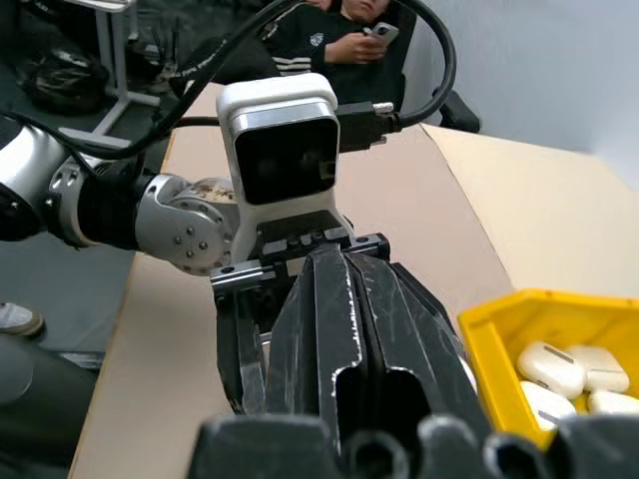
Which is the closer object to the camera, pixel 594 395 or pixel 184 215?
pixel 184 215

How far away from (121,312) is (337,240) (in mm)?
212

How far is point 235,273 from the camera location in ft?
0.512

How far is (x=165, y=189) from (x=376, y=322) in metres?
0.216

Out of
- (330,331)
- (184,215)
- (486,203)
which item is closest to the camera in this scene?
(330,331)

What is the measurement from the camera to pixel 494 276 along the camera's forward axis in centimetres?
43.6

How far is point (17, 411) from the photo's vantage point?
0.360 metres

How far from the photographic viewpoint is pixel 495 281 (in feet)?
1.406

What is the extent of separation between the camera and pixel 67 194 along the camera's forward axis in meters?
0.250

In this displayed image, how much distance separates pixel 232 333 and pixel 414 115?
0.393ft

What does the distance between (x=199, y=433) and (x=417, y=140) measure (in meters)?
0.659

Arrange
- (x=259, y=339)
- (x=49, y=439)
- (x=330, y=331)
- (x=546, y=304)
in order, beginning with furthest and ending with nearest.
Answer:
(x=49, y=439) > (x=546, y=304) > (x=259, y=339) > (x=330, y=331)

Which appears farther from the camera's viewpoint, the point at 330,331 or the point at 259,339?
the point at 259,339

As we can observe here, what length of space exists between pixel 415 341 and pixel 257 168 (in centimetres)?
10.6

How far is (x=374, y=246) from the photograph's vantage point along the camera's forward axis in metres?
0.170

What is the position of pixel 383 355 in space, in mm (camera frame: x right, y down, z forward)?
(11, 18, 61)

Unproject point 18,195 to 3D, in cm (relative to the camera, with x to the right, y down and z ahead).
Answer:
(-18.4, -2.6, 24.1)

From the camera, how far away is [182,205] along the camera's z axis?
245 mm

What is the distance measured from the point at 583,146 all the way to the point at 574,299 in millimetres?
615

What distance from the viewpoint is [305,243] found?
0.539ft

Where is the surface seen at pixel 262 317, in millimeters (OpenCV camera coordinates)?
(-21, 32, 160)

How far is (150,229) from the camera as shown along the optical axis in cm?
24.9
